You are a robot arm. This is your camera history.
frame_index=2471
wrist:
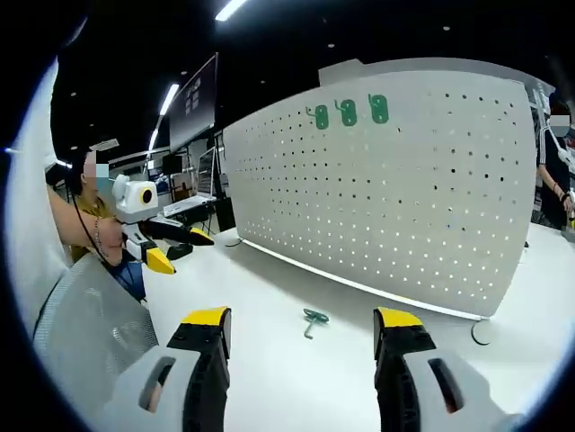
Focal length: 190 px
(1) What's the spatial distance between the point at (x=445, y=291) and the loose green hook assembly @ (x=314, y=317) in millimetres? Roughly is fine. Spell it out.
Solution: Two hundred twenty-two millimetres
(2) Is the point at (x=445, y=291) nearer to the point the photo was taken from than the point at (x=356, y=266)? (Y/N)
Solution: Y
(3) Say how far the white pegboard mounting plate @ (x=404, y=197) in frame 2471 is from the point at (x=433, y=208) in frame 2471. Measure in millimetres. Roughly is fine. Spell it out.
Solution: Forty-six millimetres
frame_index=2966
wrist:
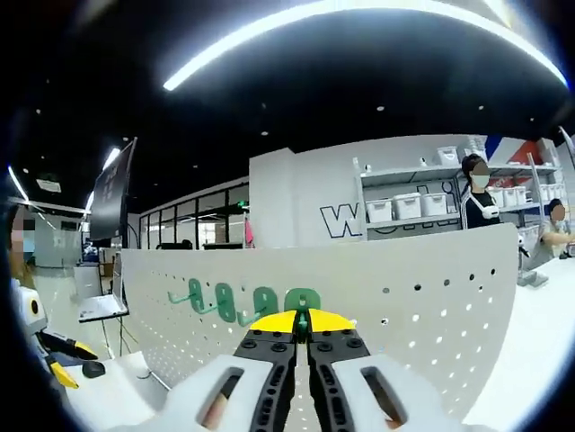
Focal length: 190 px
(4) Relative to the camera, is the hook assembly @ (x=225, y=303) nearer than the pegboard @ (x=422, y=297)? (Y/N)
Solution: N
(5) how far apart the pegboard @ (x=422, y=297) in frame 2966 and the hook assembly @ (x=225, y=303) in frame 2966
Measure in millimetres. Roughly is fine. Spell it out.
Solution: One hundred eighty-seven millimetres
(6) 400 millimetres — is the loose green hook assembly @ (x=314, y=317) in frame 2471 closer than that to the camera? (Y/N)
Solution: Y
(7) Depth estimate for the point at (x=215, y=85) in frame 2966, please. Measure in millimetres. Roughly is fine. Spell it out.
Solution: One thousand five hundred seventeen millimetres
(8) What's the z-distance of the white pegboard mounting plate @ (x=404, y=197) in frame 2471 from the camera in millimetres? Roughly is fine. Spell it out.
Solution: Two hundred forty-three millimetres
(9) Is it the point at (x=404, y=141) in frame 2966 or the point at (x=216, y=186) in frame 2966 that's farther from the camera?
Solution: The point at (x=216, y=186) in frame 2966
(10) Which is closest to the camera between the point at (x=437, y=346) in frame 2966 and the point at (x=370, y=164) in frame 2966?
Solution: The point at (x=437, y=346) in frame 2966
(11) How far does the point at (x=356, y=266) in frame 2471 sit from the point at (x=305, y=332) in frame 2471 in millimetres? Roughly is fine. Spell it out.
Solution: One hundred fifty-three millimetres
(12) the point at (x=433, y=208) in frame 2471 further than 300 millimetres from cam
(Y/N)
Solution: N
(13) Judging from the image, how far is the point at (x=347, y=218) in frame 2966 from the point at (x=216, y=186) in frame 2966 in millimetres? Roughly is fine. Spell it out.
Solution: Two thousand nine hundred eighty-four millimetres
